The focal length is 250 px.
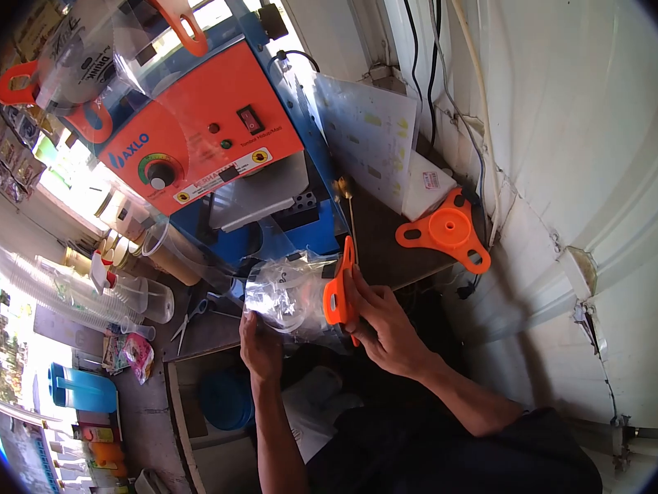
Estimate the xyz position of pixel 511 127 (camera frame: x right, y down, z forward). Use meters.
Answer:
(0.212, -0.141, 0.215)

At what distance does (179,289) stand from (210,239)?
0.29 m

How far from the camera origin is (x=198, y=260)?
19.42 inches

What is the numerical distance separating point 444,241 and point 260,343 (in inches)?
12.54

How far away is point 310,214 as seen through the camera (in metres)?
0.47

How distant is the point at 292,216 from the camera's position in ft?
1.61

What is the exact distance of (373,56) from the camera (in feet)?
1.46

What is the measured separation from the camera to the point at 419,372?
0.28 meters

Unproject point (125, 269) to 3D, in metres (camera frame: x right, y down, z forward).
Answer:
(-0.520, 0.056, 0.489)

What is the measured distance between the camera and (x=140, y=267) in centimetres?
53.3

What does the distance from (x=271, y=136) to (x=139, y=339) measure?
23.34 inches

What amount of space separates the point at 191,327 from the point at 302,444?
13.84 inches

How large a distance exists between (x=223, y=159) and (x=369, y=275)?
0.29 m

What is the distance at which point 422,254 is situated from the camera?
0.39 meters

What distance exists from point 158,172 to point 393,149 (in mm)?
306

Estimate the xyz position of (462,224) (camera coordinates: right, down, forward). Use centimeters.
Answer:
(21.8, -3.7, 37.3)

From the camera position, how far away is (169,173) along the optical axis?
218mm

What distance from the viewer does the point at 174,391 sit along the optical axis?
437mm
